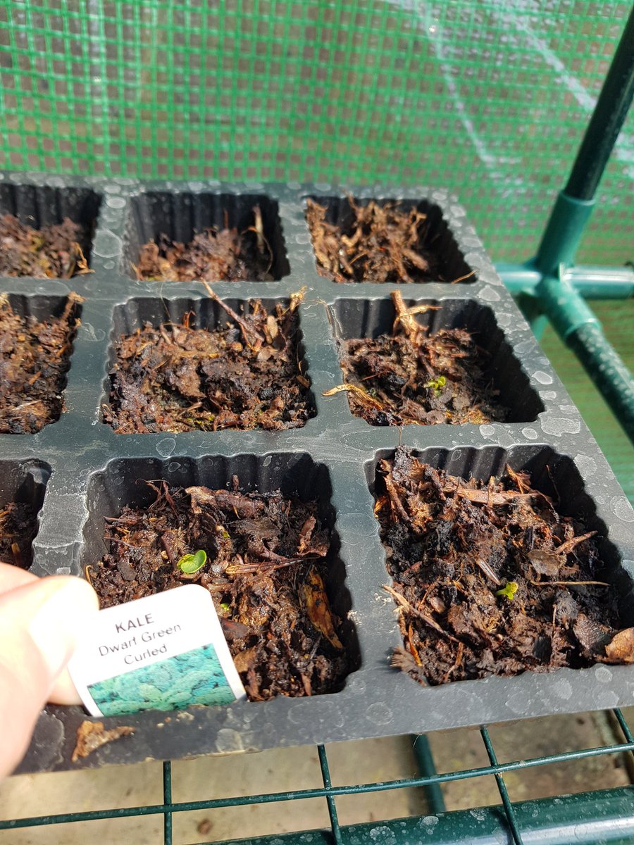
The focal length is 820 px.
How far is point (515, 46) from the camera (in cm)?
24.5
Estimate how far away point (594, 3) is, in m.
0.236
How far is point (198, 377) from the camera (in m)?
0.195
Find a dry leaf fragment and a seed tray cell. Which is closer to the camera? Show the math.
Dry leaf fragment: at (320, 607), depth ≈ 15.8 cm
Seed tray cell: at (451, 317), depth ≈ 21.4 cm
Depths: 15.8 < 21.4
Closer: dry leaf fragment
